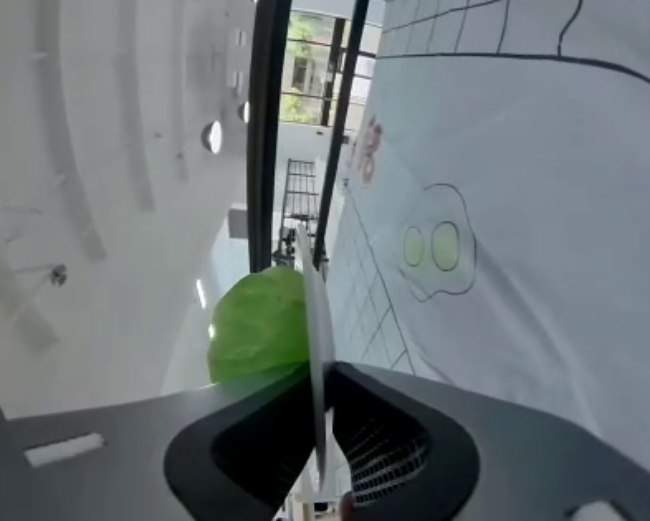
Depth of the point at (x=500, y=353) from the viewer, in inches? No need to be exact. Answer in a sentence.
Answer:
From the look of it, the point at (x=500, y=353) is 6 in from the camera.
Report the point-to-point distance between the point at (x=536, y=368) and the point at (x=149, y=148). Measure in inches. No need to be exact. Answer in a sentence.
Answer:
The distance from the point at (x=536, y=368) to the point at (x=149, y=148) is 189 in.
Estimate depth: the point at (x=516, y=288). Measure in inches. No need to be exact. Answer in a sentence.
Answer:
The camera sees the point at (x=516, y=288) at a depth of 5 in.
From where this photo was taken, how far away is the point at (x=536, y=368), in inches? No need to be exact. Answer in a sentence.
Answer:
The camera is separated from the point at (x=536, y=368) by 5 in.
